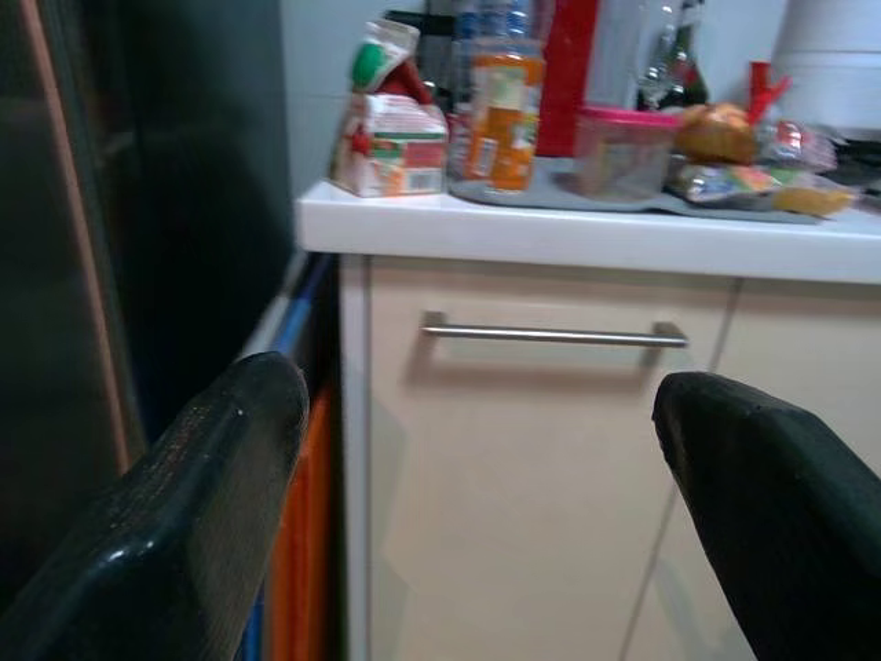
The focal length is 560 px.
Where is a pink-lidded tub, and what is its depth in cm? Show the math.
Position in the image: (622, 148)
Edge pixels: (575, 150), (668, 160)
Size in pixels = √((668 - 575)² + (160 - 150)²) = 94 px
True size ≈ 6.9 cm
Depth = focal length · true size / size in pixels = 560 · 6.9 / 94 = 41.1 cm
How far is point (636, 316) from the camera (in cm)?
42.8
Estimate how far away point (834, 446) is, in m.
0.067
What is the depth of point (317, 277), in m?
0.420
